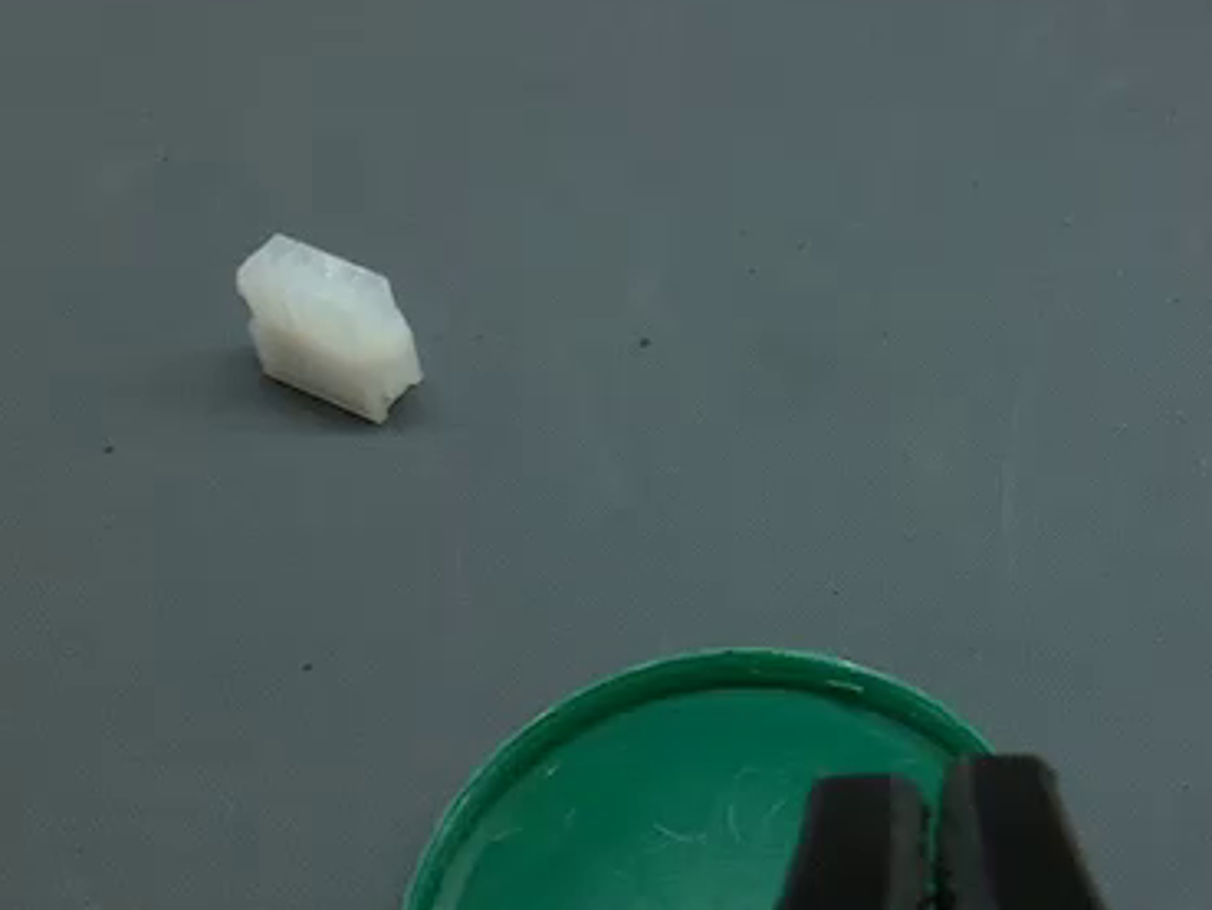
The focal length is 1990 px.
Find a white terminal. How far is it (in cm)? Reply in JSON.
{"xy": [330, 330], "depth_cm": 31.8}
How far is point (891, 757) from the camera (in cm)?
27.9
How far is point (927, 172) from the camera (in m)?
0.366
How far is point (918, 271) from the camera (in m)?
0.348
